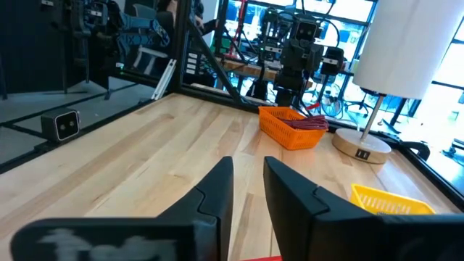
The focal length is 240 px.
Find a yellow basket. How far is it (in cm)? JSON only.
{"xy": [380, 202], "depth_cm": 34.2}
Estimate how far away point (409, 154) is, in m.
0.650
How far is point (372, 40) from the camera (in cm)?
52.4
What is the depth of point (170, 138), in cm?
49.0
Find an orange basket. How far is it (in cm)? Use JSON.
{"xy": [293, 138], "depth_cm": 53.2}
